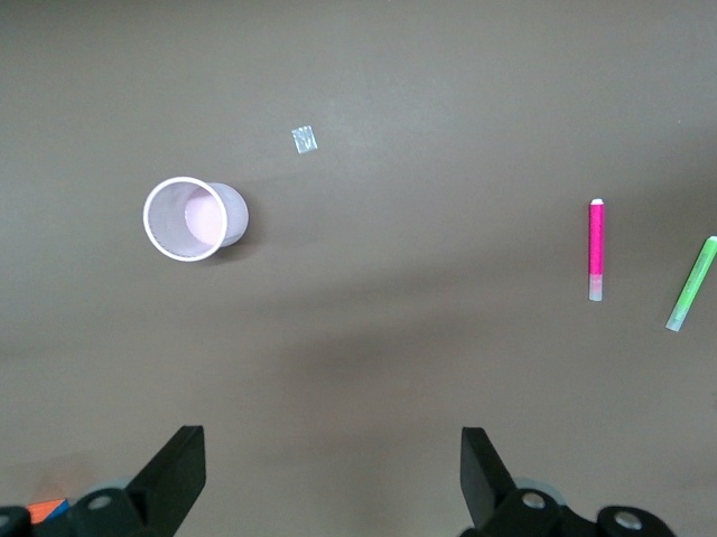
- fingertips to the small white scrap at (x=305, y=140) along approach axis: 39.1 cm
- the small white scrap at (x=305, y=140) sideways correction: 6.1 cm to the left
